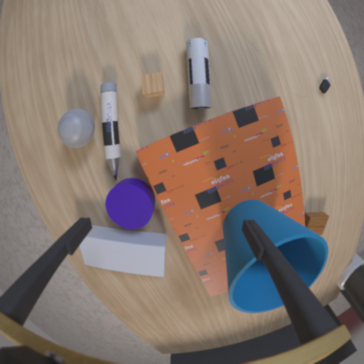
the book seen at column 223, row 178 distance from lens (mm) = 166
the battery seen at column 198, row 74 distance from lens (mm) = 140
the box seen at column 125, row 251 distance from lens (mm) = 187
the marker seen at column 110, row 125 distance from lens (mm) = 157
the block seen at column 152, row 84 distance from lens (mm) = 144
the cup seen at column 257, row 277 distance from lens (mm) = 145
